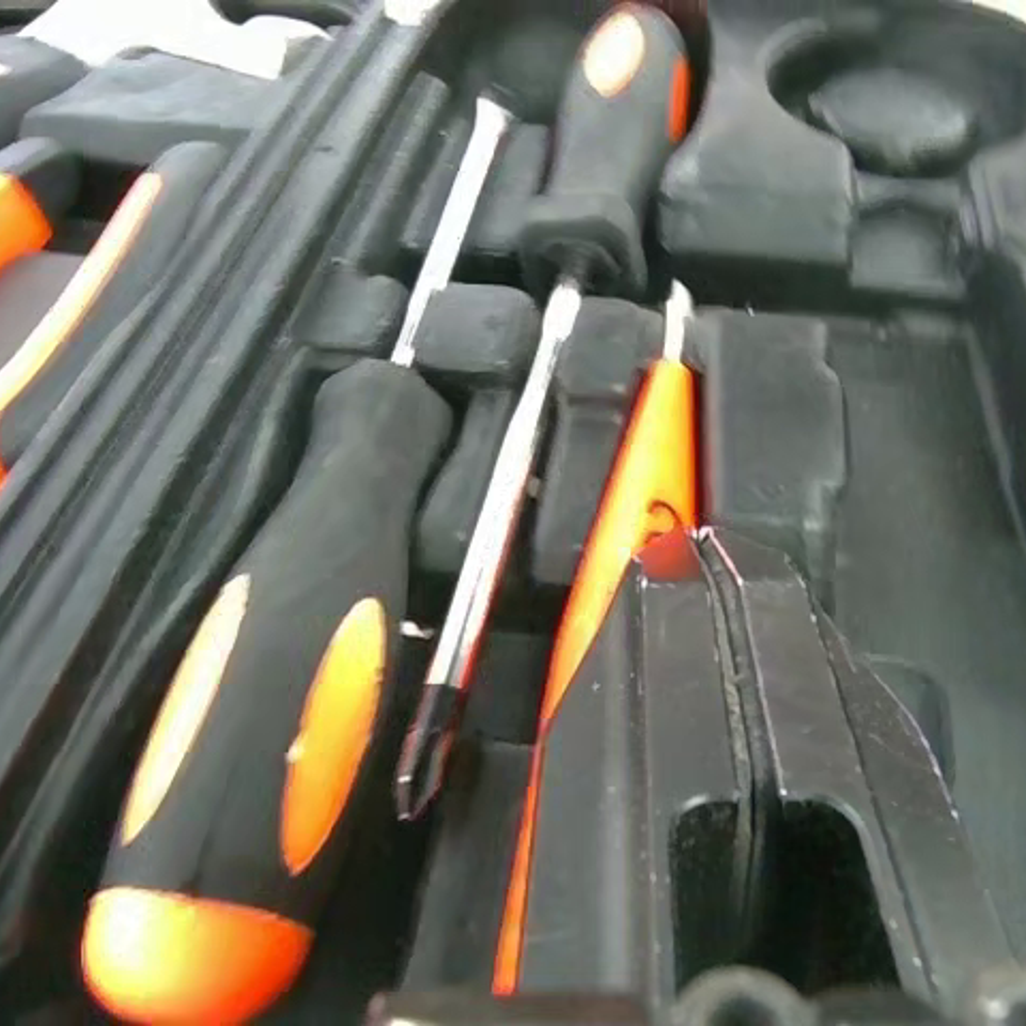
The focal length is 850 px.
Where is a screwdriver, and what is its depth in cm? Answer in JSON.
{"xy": [229, 845], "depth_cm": 8.0}
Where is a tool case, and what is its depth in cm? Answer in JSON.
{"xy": [1012, 727], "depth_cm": 10.7}
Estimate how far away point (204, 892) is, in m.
0.08
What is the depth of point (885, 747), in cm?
7.2
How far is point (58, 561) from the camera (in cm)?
9.6
